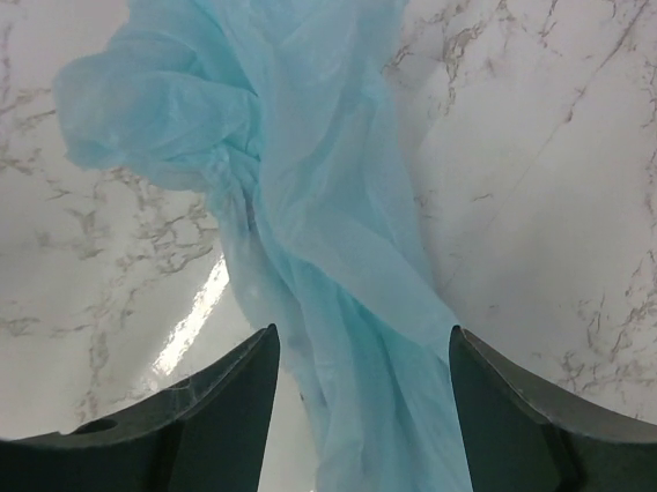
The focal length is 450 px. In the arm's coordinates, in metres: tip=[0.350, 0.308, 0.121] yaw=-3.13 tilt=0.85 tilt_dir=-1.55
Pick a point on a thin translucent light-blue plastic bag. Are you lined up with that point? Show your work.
Thin translucent light-blue plastic bag: at (252, 104)
Where the gripper would land if lowered vertically: (364, 323)
Gap right in the image ≈ -0.051 m
Gap up in the image ≈ 0.098 m
Image right, in the arm's axes = (cos(yaw), sin(yaw)) = (cos(-3.13), sin(-3.13)) = (-1.000, -0.012)
Image up, in the arm's axes = (-sin(yaw), cos(yaw)) = (0.012, -1.000)
Move = gap right · image right + gap up · image up = -0.051 · (-1.000, -0.012) + 0.098 · (0.012, -1.000) = (0.052, -0.097) m
Target = tip + move = (0.350, 0.308) + (0.052, -0.097) = (0.402, 0.211) m
Distance to move = √(0.052² + (-0.097)²) = 0.110 m
Lined up (within 0.02 m)? 0.110 ≥ 0.02, so no
